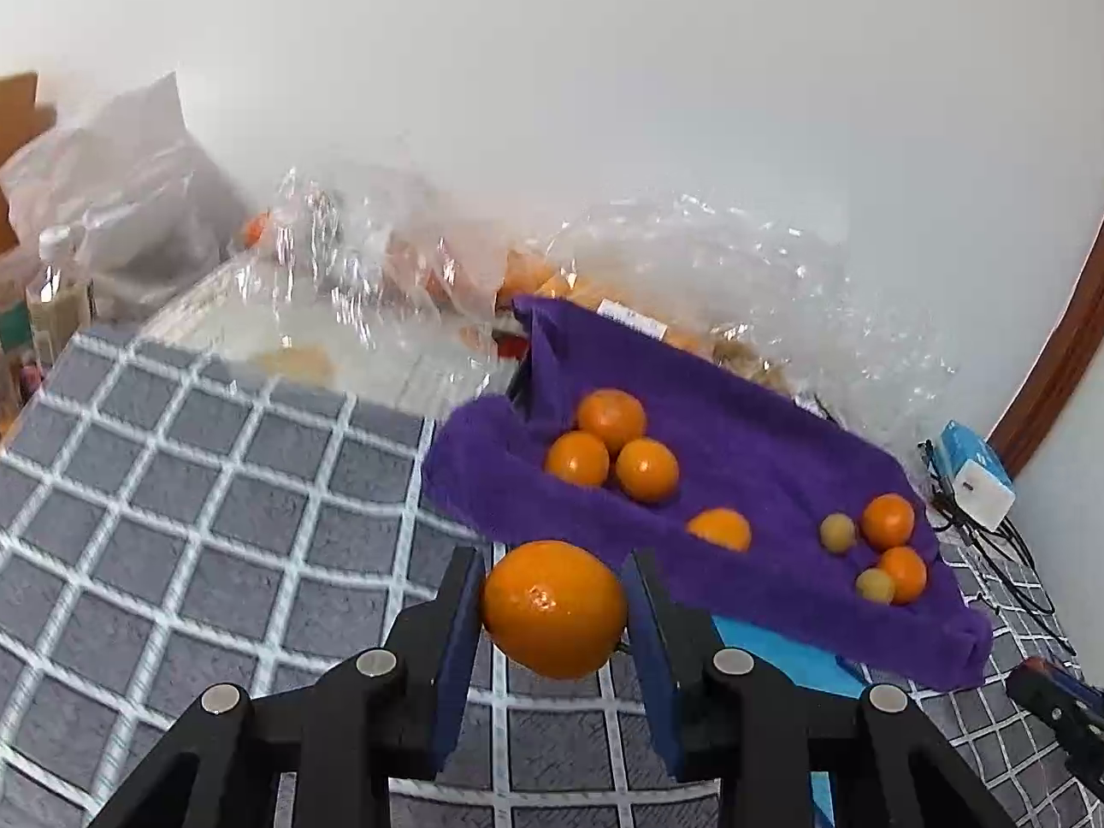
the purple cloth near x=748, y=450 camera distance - 37 centimetres.
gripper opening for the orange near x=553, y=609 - 3 centimetres.
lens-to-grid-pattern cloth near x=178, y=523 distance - 17 centimetres.
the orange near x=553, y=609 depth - 10 centimetres.
